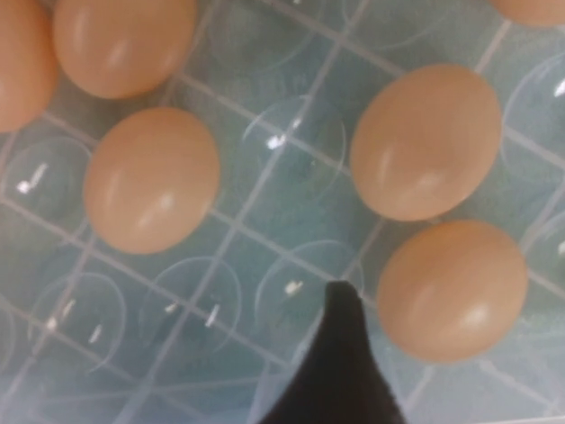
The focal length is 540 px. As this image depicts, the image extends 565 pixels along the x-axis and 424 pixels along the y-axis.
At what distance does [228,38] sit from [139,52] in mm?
41

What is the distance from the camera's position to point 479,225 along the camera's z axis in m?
0.18

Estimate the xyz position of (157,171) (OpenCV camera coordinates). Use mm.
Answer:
(-40, -13, 173)

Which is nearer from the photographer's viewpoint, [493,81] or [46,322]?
[493,81]

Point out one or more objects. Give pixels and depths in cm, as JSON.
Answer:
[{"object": "egg", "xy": [452, 288], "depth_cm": 16.8}, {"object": "box floor", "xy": [264, 202], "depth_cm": 21.0}]

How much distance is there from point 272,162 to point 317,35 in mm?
49

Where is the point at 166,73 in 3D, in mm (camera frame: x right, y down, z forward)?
(-39, -47, 183)

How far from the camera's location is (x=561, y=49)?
19.0 centimetres

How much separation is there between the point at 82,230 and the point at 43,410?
0.08 metres

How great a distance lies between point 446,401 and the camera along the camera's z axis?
0.709 ft

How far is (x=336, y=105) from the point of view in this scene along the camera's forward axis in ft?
0.66

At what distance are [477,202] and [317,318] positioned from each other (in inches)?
2.94

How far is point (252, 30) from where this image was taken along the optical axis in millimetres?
199

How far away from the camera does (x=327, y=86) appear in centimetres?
20.0

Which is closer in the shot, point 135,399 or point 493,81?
point 493,81

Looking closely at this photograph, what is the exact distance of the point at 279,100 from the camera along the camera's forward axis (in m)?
0.20

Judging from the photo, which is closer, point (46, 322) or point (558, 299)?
point (558, 299)

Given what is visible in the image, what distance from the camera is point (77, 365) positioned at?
22.9 centimetres
